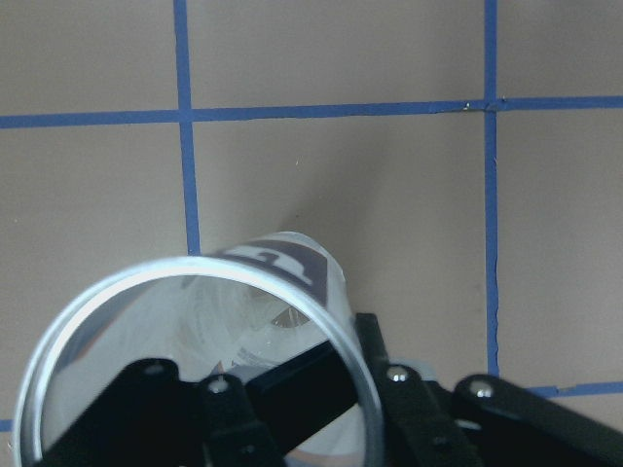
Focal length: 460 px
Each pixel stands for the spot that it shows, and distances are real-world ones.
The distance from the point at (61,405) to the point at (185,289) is 0.059 meters.
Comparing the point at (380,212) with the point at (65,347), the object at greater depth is the point at (380,212).
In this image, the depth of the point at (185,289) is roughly 0.189 meters.
